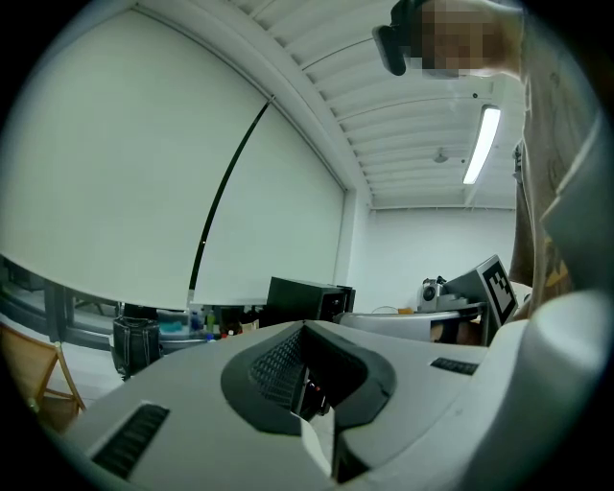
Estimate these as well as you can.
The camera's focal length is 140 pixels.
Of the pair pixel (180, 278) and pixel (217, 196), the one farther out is pixel (217, 196).
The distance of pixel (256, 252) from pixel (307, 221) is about twenty-seven inches.
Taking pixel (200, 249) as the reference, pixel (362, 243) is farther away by seventy inches.
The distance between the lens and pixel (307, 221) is fifty-nine inches.
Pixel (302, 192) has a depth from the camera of fifty-six inches.
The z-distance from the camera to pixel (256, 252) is forty inches.
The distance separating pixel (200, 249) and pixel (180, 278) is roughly eight inches.
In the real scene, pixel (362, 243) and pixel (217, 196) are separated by ninety-two inches, point to point.
